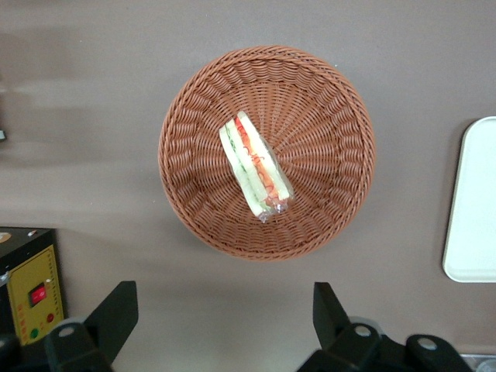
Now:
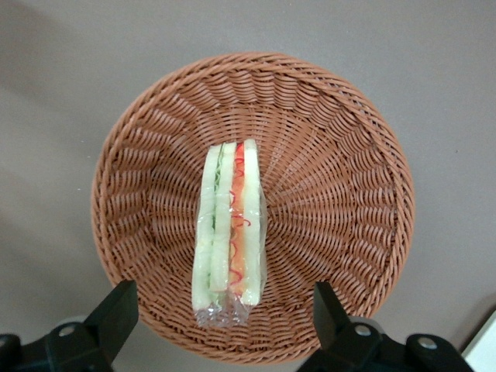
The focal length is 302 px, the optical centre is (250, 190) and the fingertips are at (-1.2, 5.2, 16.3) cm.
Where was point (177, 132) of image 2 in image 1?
[194, 133]
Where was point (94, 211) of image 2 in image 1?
[172, 202]
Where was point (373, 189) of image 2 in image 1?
[346, 123]
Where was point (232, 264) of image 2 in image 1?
[265, 183]
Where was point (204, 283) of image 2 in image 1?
[254, 199]
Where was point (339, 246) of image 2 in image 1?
[330, 171]
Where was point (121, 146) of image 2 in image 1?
[168, 157]
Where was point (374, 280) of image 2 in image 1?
[355, 187]
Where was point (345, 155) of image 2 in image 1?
[322, 105]
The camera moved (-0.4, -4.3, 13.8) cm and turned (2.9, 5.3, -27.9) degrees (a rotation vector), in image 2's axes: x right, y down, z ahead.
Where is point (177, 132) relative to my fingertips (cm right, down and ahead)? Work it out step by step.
In image 1: (194, 133)
Lens distortion: small, but the parallax is too slight for a reliable depth
Depth ≈ 30.2 cm
Right of the camera = (x - centre x) · depth / focal length = (177 - 250) · 30.2 / 302 = -7.3 cm
Down from the camera = (y - centre y) · depth / focal length = (132 - 190) · 30.2 / 302 = -5.8 cm
Offset = (right, down, depth) - fingertips = (-7.3, -5.8, 30.2) - (-1.2, 5.2, 16.3) = (-6.1, -11.0, 13.9) cm
If I closed now, would that point be between the fingertips? no
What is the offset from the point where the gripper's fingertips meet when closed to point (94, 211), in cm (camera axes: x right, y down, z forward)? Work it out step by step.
In image 1: (172, 202)
Lens distortion: small
With the camera's turn undone = (172, 202) rotated by (-2.9, -5.3, 27.9) degrees = (142, 171)
Disparity in x = 142 - 94 = 48 px
Pixels from centre = 142 - 250 = -108 px
Depth = (focal length · move right - pixels from centre · move ahead) / disparity = (302 · (-0.4) - (-108) · 13.8) / 48 = (-120.8 - (-1490.4)) / 48 = 1369.6 / 48 = 28.5 cm
Right of the camera = (x - centre x) · depth / focal length = (94 - 250) · 28.5 / 302 = -14.7 cm
Down from the camera = (y - centre y) · depth / focal length = (211 - 190) · 28.5 / 302 = 2.0 cm
Offset = (right, down, depth) - fingertips = (-14.7, 2.0, 28.5) - (-1.2, 5.2, 16.3) = (-13.5, -3.2, 12.2) cm
If I closed now, would that point be between the fingertips? no
